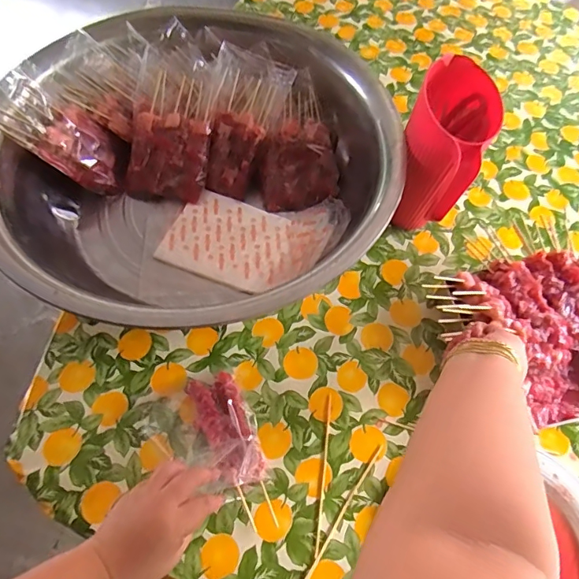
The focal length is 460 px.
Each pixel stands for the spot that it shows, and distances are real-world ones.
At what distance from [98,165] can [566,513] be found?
82.4cm

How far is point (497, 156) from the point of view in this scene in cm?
86.5

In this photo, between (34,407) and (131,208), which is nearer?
(34,407)

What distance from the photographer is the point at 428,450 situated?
35.6cm

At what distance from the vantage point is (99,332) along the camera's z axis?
664 mm

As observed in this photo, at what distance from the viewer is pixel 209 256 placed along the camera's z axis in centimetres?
71.6

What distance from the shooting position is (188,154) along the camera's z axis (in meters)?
0.759

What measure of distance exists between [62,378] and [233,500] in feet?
0.937

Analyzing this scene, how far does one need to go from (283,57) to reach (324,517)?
0.719 meters

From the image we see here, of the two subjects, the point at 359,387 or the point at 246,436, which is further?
the point at 359,387

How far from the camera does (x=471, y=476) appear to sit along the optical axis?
0.323 metres

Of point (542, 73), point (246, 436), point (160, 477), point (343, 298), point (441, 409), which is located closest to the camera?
point (441, 409)

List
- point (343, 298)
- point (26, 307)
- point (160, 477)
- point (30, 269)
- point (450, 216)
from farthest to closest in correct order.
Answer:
point (26, 307) > point (450, 216) > point (343, 298) > point (30, 269) > point (160, 477)

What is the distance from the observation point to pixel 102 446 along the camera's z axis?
1.931ft

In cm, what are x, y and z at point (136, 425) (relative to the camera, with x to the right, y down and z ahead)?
(-20.1, 17.9, 59.8)

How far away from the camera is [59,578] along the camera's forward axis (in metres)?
0.404

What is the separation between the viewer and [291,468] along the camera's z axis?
58.7 cm

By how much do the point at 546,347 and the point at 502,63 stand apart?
2.290 ft

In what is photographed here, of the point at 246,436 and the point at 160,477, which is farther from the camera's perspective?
the point at 246,436

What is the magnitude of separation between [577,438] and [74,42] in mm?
950

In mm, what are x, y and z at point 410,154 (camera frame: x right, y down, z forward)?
(171, -190, 643)

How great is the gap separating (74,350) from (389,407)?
1.479 feet

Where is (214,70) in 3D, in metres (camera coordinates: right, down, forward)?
(-0.125, -0.367, 0.766)
